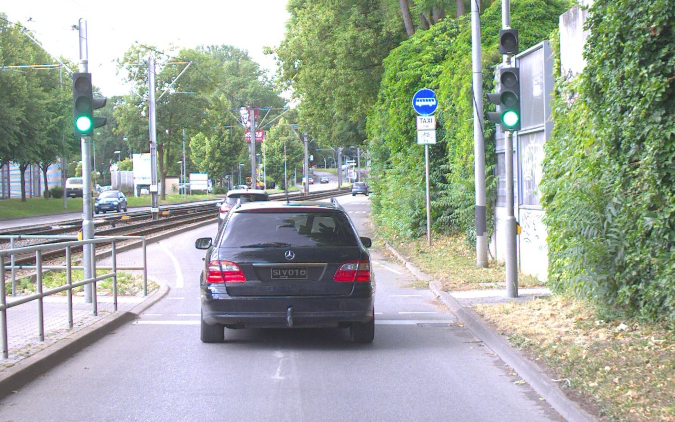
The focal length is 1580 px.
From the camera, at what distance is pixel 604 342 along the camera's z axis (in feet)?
46.6

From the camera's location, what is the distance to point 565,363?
1316cm

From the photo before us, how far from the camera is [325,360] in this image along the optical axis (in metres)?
15.0

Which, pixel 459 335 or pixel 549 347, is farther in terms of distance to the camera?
pixel 459 335

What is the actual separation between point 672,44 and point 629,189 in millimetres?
1676

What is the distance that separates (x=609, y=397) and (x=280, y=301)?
449 cm

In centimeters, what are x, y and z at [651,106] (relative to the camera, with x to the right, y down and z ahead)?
(271, -89, 1365)

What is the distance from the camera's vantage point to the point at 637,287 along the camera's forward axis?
14.4m

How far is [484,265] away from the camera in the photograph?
2970 centimetres

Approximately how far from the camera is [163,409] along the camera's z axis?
449 inches

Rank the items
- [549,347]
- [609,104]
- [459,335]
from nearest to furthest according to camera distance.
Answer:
[549,347] < [609,104] < [459,335]

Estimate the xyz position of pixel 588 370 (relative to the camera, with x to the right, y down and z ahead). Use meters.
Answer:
(1.97, 1.24, 12.38)

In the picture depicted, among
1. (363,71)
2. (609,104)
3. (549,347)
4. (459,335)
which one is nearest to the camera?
(549,347)

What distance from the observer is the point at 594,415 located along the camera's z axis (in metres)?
10.6

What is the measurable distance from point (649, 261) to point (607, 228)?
0.79 meters

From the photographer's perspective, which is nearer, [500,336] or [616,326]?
[616,326]

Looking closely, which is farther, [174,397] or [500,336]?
[500,336]

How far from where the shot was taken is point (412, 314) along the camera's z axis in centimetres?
2067

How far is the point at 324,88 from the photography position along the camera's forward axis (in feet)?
187

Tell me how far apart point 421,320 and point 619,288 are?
411 cm

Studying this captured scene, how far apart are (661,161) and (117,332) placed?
643 cm

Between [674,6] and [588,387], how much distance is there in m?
3.57

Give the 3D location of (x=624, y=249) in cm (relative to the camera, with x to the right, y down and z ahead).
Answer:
(268, 36, 1477)
